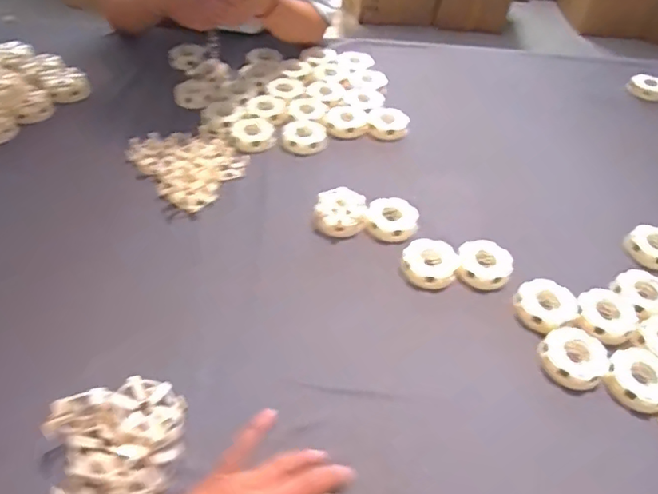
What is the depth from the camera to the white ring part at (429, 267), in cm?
64.9
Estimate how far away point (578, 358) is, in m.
0.554
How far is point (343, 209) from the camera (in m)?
0.677
